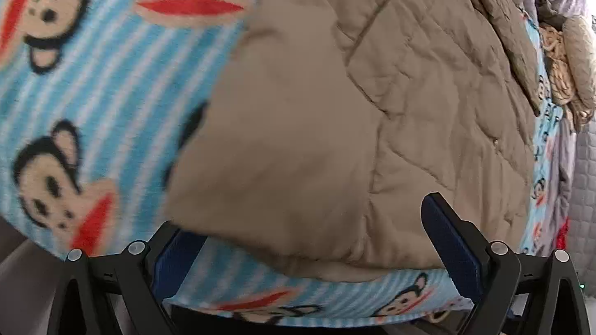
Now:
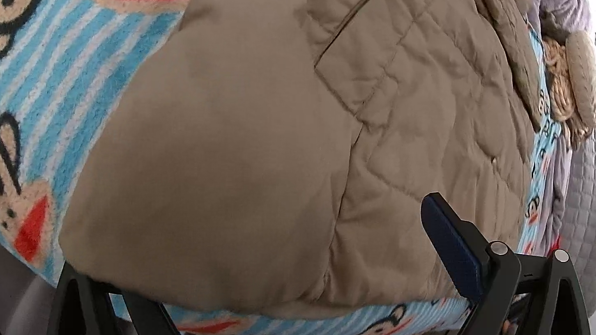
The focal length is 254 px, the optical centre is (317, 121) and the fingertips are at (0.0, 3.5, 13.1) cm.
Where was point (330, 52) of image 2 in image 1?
[355, 56]
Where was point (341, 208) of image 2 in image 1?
[372, 181]
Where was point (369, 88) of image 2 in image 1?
[386, 83]
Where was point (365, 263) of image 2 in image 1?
[394, 227]
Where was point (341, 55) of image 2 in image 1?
[363, 57]
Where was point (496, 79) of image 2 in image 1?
[493, 68]
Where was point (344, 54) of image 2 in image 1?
[366, 56]
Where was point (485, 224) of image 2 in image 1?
[492, 200]
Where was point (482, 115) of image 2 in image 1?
[482, 101]
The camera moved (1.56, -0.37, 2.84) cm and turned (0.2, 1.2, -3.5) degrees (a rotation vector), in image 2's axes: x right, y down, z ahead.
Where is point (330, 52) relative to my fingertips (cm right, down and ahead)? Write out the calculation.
In image 1: (355, 56)
Lens distortion: too large to triangulate
Depth by eye ≈ 12.2 cm
Right of the camera = (x - centre x) × depth / focal length = (330 - 317) × 12.2 / 254 = 0.6 cm
Down from the camera = (y - centre y) × depth / focal length = (52 - 121) × 12.2 / 254 = -3.3 cm
Offset = (right, down, depth) - fingertips = (0.6, -3.3, 12.2) - (0.0, 3.5, 13.1) = (0.6, -6.8, -0.9) cm
Between the fingers? no
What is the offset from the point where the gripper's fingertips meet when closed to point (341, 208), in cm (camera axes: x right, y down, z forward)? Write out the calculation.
In image 1: (372, 181)
Lens distortion: small
With the camera's turn undone = (372, 181) rotated by (-0.2, -1.2, 3.5) degrees = (363, 185)
Parallax in y = 185 - 208 = -23 px
Pixels from centre = 185 - 121 = 64 px
Depth = (focal length × move down - pixels from centre × move ahead) / parallax = (254 × (-0.37) - 64 × 2.84) / (-23) = (-93.98 - 181.76) / (-23) = -275.74 / (-23) = 12.0 cm
Right of the camera ≈ 1.2 cm
Down from the camera ≈ 4.3 cm
Offset = (right, down, depth) - fingertips = (1.2, 4.3, 12.0) - (0.0, 3.5, 13.1) = (1.2, 0.8, -1.1) cm
Between the fingers? yes
